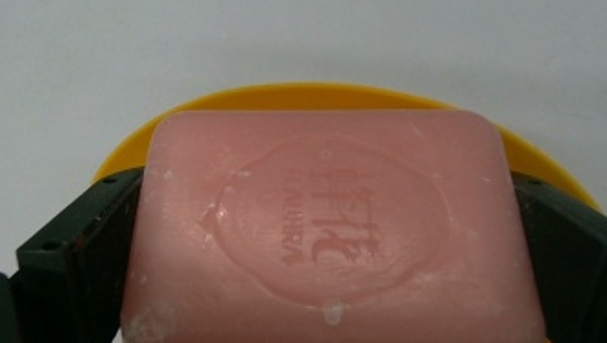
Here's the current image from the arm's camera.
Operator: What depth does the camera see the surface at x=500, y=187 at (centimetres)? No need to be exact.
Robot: 8
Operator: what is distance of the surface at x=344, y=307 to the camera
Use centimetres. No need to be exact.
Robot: 7
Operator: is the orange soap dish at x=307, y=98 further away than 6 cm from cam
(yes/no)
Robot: yes
